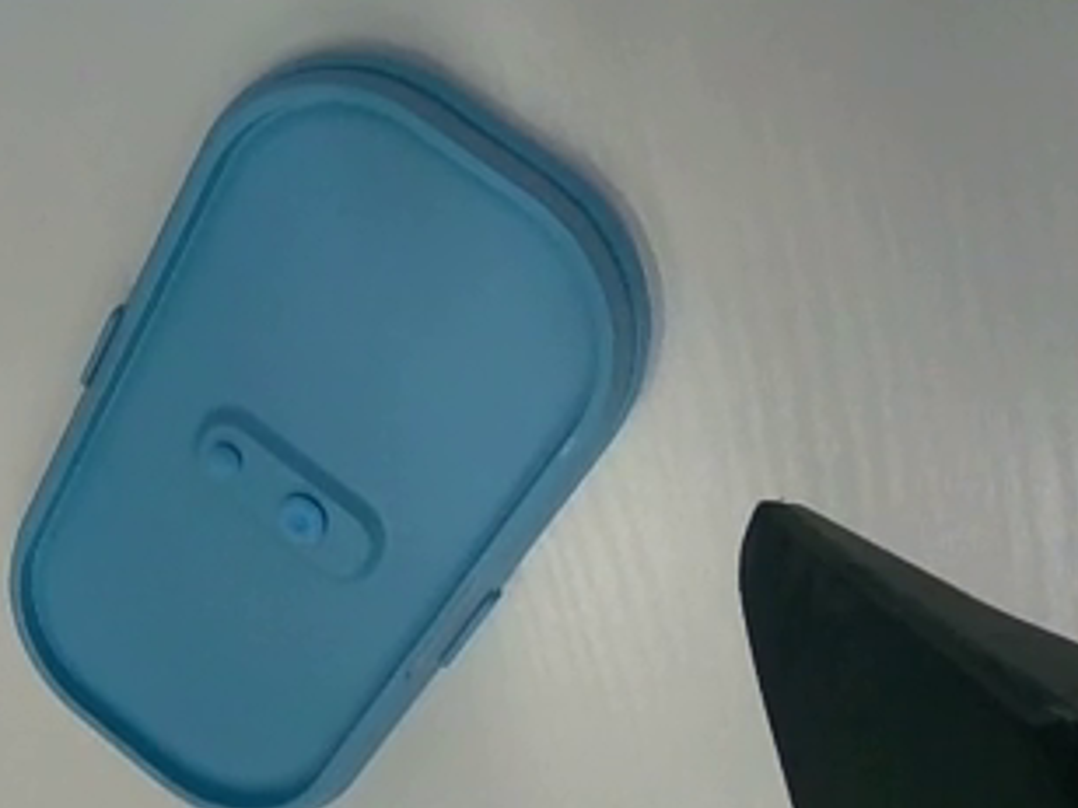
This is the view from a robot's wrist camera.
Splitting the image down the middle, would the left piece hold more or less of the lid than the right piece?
More.
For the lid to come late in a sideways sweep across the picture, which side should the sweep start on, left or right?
Right.
